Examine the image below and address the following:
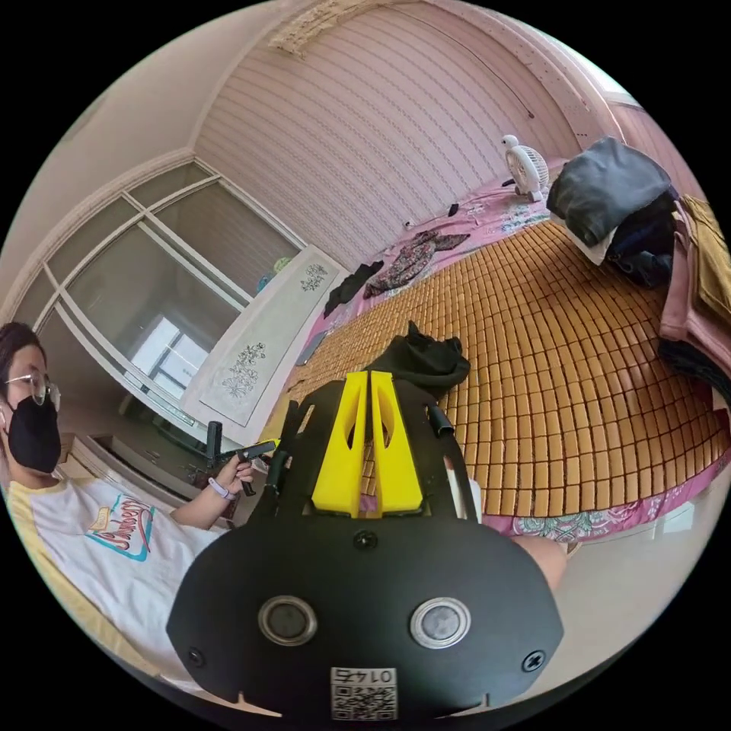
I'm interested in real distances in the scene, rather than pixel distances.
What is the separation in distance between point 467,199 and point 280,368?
5.923ft

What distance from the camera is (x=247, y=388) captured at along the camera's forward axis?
126.3 centimetres

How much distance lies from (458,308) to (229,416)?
1.34 m

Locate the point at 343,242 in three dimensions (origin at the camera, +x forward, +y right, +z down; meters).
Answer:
(1.886, -0.226, -1.301)

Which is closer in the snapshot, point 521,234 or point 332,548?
point 332,548

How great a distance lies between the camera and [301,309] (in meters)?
1.67

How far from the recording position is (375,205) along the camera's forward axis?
1.51 meters

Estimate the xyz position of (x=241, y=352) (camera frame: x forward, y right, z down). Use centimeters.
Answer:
(130.0, -84.6, -14.5)

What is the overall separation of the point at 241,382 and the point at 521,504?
146.2cm

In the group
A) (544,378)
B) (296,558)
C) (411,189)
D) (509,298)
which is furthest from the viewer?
(411,189)

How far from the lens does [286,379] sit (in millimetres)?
1442

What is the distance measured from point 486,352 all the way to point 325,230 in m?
2.05

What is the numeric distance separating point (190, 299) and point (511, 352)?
194.4 centimetres

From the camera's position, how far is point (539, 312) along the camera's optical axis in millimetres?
363

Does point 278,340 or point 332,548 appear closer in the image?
point 332,548

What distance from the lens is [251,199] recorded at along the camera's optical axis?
1.55 meters

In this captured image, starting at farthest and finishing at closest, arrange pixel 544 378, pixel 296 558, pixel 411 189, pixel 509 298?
pixel 411 189, pixel 509 298, pixel 544 378, pixel 296 558

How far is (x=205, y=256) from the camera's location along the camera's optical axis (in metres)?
1.35

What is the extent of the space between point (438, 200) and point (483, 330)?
1.59 metres

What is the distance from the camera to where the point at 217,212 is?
55.21 inches

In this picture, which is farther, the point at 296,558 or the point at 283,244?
the point at 283,244

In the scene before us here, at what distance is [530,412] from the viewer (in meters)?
0.29

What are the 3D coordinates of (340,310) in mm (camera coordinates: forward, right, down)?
(1518, -189, -464)
